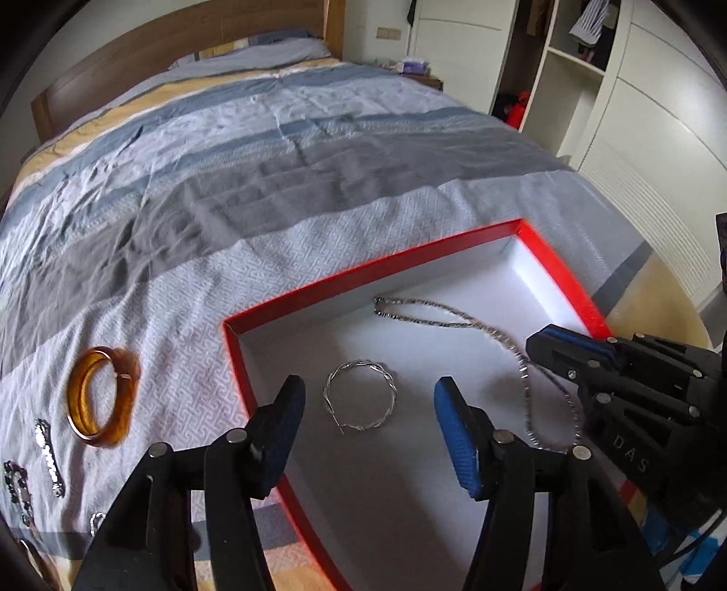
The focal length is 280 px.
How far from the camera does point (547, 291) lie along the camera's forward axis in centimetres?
17.6

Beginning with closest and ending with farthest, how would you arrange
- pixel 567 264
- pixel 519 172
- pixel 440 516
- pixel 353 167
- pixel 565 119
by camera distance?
pixel 440 516 → pixel 567 264 → pixel 353 167 → pixel 519 172 → pixel 565 119

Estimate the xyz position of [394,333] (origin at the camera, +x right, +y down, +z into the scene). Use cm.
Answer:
(1.4, 1.4, 16.4)

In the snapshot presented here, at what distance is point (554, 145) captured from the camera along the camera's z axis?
116.7cm

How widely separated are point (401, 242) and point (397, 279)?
2.17 inches

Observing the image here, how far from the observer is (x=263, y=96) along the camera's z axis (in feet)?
1.576

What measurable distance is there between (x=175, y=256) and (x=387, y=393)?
0.202 m

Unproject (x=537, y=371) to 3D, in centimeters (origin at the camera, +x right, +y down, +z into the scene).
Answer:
(11.2, 4.1, 16.0)

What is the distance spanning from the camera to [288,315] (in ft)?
0.457

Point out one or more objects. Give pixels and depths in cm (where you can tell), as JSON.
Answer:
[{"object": "silver chain necklace", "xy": [454, 323]}, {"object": "amber bangle", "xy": [97, 402]}, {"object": "silver clip", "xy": [48, 456]}, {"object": "dark beaded bracelet", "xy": [16, 488]}, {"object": "twisted silver bangle", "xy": [361, 396]}, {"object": "red-rimmed box", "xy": [382, 268], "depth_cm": 14.8}]

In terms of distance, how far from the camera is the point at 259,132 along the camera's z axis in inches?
13.46

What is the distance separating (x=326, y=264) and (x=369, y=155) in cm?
18.3

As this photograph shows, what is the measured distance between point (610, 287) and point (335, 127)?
1.333 ft

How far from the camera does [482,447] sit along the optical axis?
0.230ft

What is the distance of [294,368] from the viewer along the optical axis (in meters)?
0.147

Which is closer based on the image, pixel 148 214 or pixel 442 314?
pixel 442 314

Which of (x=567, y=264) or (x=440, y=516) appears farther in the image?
(x=567, y=264)

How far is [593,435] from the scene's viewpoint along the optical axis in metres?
0.078
